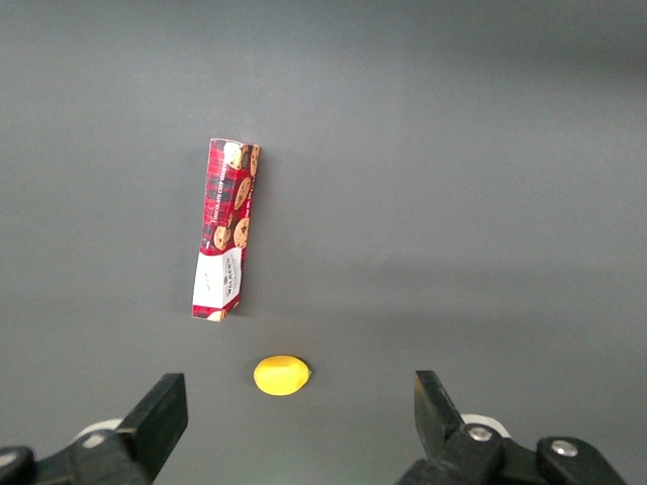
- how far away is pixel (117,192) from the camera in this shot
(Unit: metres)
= 0.546
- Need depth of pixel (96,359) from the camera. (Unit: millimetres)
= 599
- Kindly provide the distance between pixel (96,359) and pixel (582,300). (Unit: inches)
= 29.5
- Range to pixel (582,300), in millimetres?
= 594
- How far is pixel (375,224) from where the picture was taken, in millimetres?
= 565
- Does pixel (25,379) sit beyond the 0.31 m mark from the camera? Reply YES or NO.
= YES
